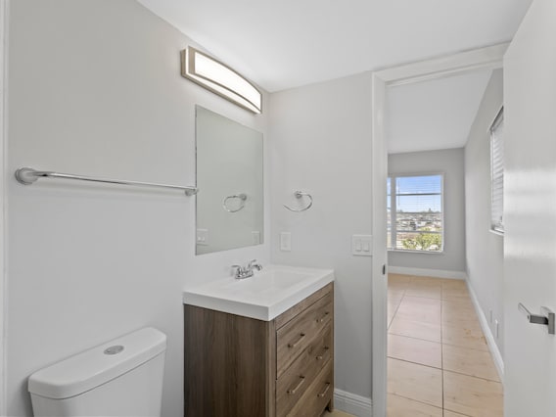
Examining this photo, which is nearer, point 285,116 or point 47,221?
point 47,221

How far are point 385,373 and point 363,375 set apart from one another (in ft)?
0.45

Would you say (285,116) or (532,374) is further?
(285,116)

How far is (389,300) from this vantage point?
3925mm

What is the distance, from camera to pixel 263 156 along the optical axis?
2.19 metres

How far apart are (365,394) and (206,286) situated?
126cm

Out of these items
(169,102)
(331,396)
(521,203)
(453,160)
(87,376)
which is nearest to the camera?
(87,376)

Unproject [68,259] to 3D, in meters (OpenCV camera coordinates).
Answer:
(-0.75, 0.18, 1.07)

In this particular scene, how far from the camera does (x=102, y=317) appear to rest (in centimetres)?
116

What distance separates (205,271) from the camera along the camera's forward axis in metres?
1.65

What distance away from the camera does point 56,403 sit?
90cm

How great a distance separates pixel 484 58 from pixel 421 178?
4186 mm

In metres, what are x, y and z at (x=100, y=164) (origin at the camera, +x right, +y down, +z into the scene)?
(-0.70, -0.17, 1.17)

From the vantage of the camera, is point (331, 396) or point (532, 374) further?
point (331, 396)

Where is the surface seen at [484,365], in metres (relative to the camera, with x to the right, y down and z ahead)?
(1.69, 1.29, 2.29)

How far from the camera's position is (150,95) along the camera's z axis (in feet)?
4.49

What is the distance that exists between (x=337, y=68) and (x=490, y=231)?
82.5 inches

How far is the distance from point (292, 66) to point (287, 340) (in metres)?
1.62

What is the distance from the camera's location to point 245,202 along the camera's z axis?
201 cm

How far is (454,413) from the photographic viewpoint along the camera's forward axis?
1772 millimetres

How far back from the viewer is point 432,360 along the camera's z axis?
2.39 metres

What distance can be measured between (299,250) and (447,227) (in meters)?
4.25

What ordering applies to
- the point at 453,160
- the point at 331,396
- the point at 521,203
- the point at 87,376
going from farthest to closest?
1. the point at 453,160
2. the point at 331,396
3. the point at 521,203
4. the point at 87,376
